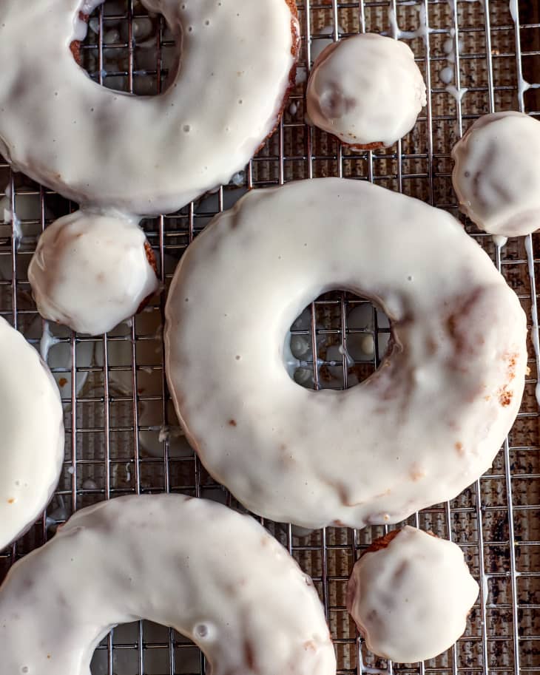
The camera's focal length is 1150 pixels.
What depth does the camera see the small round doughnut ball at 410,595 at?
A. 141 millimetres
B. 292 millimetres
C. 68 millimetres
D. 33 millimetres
B
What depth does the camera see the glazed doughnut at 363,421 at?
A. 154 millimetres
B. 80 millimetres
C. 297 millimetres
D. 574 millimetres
C
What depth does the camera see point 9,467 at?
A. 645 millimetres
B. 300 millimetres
B
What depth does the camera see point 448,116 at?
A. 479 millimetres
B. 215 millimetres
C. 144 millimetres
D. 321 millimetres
D
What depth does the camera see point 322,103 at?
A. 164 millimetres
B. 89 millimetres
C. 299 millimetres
C
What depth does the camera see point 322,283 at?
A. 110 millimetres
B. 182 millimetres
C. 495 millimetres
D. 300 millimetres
D
